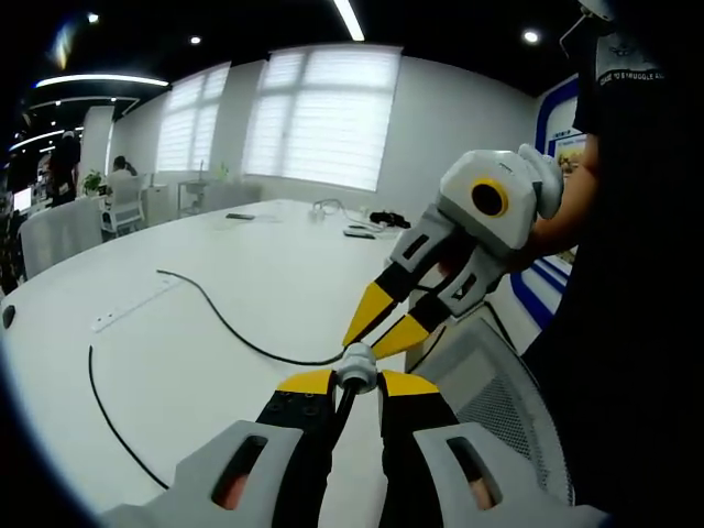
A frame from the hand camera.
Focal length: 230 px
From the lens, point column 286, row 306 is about 52.0 cm away.
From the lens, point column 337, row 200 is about 250.8 cm away.
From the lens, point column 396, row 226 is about 172.7 cm away.
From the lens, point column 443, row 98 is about 185.6 cm away.
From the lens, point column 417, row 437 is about 5.5 cm away.
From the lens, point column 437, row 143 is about 204.9 cm away.
